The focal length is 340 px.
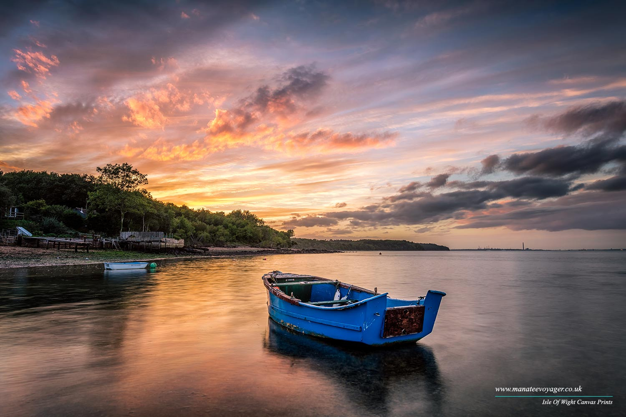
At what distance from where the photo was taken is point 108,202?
75.5m

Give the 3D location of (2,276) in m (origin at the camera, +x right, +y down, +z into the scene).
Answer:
(-28.86, 6.34, 31.91)

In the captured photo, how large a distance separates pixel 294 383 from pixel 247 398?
1.46 metres

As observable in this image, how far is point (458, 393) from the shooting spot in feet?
28.2

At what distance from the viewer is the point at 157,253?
75.3 m

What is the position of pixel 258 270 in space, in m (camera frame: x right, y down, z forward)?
(-8.28, 9.35, 51.84)

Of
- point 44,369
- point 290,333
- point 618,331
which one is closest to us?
point 44,369

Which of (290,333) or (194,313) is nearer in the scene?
(290,333)

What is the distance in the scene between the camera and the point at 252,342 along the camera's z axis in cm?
1305

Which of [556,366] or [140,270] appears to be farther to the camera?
[140,270]

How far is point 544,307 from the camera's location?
79.7 ft

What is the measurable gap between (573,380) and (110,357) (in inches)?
547

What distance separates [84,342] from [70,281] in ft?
72.7

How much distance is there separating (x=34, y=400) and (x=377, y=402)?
7.66 m

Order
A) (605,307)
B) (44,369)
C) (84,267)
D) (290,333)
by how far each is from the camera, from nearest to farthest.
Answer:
(44,369) < (290,333) < (605,307) < (84,267)

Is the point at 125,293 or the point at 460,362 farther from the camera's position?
the point at 125,293

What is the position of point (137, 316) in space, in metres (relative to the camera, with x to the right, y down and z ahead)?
(-9.03, 5.57, 17.67)

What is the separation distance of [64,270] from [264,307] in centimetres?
3070

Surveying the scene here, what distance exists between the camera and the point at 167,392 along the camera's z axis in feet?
26.9

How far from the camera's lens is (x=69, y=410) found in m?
7.15

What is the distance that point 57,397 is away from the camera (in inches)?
308

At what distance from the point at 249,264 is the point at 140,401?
5885 cm

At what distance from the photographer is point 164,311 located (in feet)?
63.5
